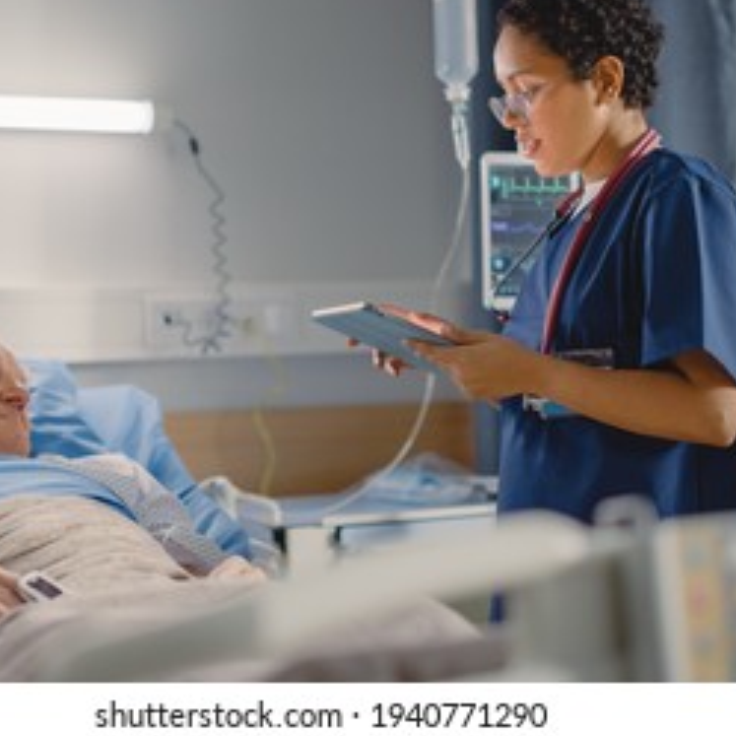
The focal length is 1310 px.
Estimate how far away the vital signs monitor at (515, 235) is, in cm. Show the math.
Opposite edges: (567, 176), (491, 312)
Physical size ≈ 23.3 cm
Size in the image = √((567 − 491)² + (312 − 176)²) = 156 px
Depth = focal length × physical size ÷ size in the image = 1310 × 23.3 ÷ 156 = 195.7 cm
